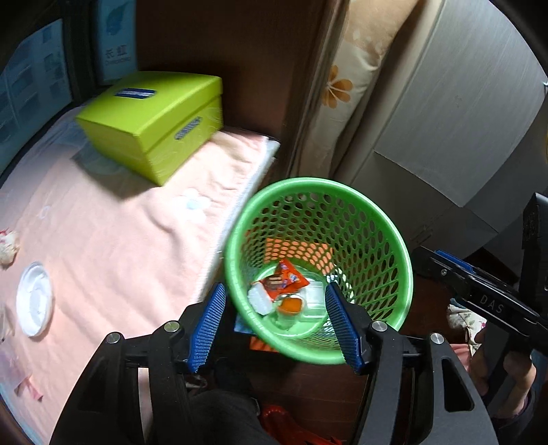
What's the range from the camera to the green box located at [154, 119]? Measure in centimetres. 17
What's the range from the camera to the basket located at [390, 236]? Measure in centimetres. 31
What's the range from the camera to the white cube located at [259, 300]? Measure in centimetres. 40
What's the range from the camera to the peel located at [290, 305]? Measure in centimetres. 41
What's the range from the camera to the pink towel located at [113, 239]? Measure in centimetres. 19
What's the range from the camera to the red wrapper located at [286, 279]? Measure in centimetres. 44
